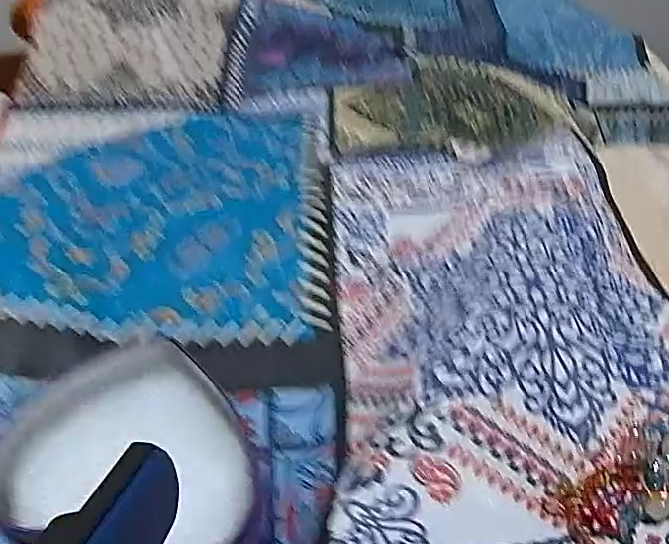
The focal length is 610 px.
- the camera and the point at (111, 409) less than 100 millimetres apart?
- No
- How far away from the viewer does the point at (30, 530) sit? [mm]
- It's roughly 166 millimetres from the lens.
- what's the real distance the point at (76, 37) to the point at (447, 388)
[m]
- My estimate is 0.553 metres.
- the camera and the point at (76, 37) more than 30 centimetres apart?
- Yes
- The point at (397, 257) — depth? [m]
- That's 0.319 metres.
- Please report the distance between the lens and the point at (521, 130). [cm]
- It's roughly 49.7 centimetres from the lens.
